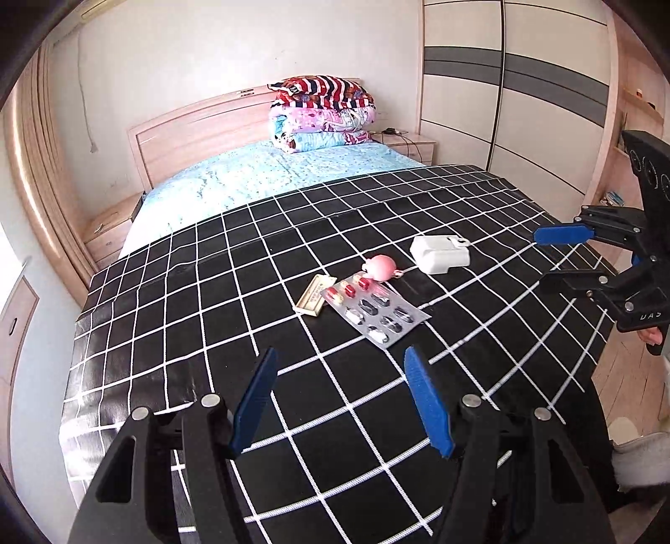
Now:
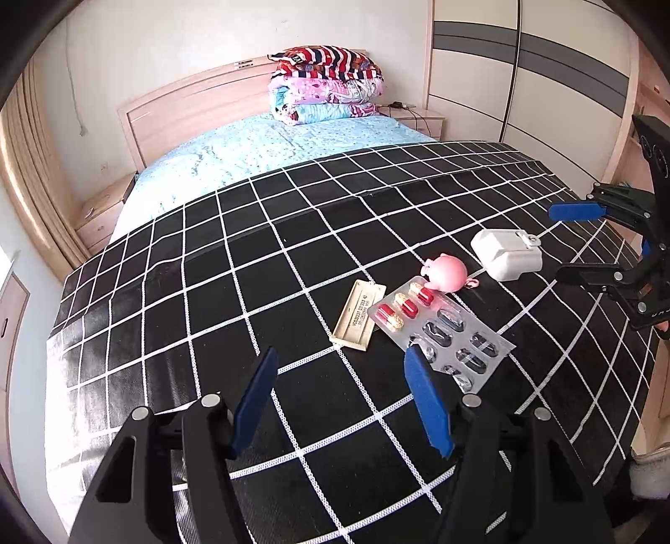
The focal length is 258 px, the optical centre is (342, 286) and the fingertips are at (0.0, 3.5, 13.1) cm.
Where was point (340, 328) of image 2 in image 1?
[301, 303]
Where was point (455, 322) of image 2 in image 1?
[383, 300]
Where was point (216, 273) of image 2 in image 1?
[221, 272]
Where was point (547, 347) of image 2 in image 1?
[465, 319]
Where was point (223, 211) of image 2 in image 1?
[227, 229]
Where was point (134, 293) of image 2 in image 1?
[155, 286]
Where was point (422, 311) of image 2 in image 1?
[359, 293]
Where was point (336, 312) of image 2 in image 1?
[299, 293]
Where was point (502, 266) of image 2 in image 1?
[429, 262]
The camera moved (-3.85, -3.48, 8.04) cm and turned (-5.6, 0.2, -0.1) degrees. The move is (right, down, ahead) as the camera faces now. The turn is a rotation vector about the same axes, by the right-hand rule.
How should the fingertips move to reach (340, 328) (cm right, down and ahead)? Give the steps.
Same point in image 1: (301, 303)
Lens distortion: small
Without the rotation = (301, 303) rotated by (5.6, -0.2, 0.1) degrees = (300, 278)
Parallax in y = 278 − 328 = -50 px
Pixels from centre = 278 − 286 = -8 px
Depth = (focal length × move down − pixels from centre × move ahead) / parallax = (258 × (-3.48) − (-8) × 8.04) / (-50) = (-897.84 − (-64.32)) / (-50) = -833.52 / (-50) = 16.7 cm
Right of the camera = (x − centre x) × depth / focal length = (340 − 342) × 16.7 / 258 = -0.1 cm
Down from the camera = (y − centre y) × depth / focal length = (328 − 286) × 16.7 / 258 = 2.7 cm
Offset = (right, down, depth) − fingertips = (-0.1, 2.7, 16.7) − (0.0, 3.5, 13.1) = (-0.1, -0.8, 3.6) cm
Between the fingers? no
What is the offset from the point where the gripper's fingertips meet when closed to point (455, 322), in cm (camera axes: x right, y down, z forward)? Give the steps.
Same point in image 1: (383, 300)
Lens distortion: too large to triangulate
Depth by eye ≈ 16.0 cm
Right of the camera ≈ 7.6 cm
Down from the camera ≈ 2.5 cm
Offset = (right, down, depth) − fingertips = (7.6, 2.5, 16.0) − (0.0, 3.5, 13.1) = (7.6, -1.0, 2.9) cm
Between the fingers? no
